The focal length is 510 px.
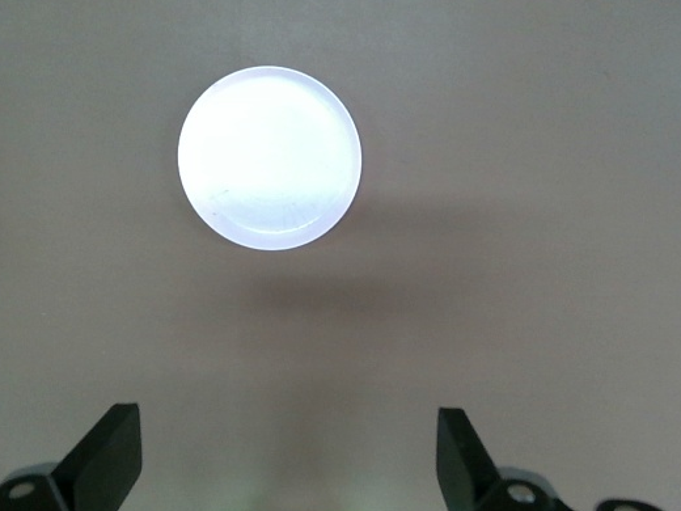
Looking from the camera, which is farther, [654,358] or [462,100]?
[654,358]

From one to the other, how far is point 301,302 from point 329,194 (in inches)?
5.01

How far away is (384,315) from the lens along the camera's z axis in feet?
1.89

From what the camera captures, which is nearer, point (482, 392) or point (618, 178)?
point (618, 178)

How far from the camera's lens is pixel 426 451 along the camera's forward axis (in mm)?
630

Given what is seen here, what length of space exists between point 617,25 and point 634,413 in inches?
17.49

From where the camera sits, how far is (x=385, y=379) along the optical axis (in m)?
0.60

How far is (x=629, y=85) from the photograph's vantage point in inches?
20.25

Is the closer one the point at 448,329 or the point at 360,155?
the point at 360,155

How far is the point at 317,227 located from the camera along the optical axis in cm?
53.1

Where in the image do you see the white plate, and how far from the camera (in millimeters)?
[270, 159], 518 millimeters

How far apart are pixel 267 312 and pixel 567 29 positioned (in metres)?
0.43

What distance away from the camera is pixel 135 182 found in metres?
0.53

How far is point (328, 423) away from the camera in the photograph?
0.61 m

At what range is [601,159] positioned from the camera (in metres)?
0.54

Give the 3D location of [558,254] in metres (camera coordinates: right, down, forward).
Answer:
(0.240, -0.001, 0.563)

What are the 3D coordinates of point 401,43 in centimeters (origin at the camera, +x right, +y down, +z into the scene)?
(6.0, -21.0, 49.5)

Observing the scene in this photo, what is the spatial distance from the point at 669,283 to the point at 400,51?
15.67 inches
